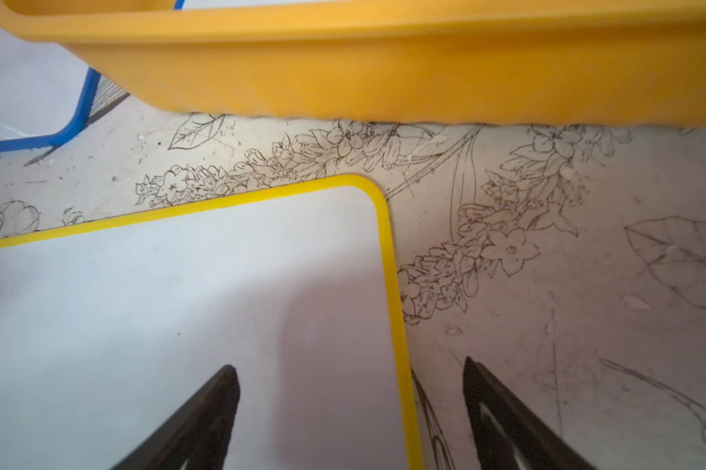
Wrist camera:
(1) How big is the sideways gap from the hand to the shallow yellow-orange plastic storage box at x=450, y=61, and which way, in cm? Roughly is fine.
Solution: right: 3 cm
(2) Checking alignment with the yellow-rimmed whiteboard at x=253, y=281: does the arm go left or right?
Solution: left
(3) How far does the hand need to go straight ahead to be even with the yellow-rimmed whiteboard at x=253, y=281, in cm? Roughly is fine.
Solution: 5 cm
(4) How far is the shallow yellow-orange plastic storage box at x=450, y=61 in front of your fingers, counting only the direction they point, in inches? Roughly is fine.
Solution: 2 in
